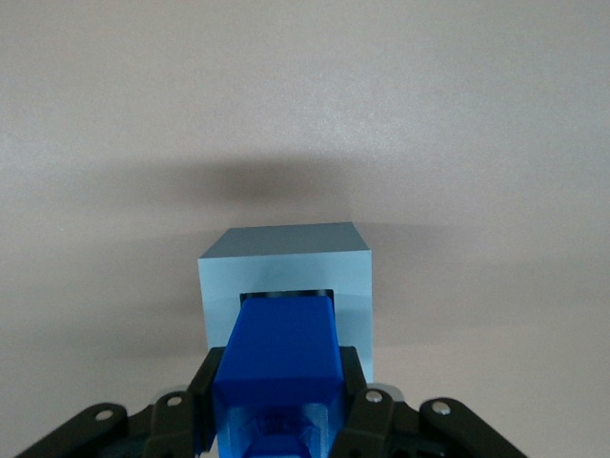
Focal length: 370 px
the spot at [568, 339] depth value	290 millimeters
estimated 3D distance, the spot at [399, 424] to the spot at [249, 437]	52 millimeters
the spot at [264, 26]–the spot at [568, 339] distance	327 millimeters
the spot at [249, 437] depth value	121 millimeters
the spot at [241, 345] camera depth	146 millimeters
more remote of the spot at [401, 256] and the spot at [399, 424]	the spot at [401, 256]
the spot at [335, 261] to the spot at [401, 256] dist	101 millimeters
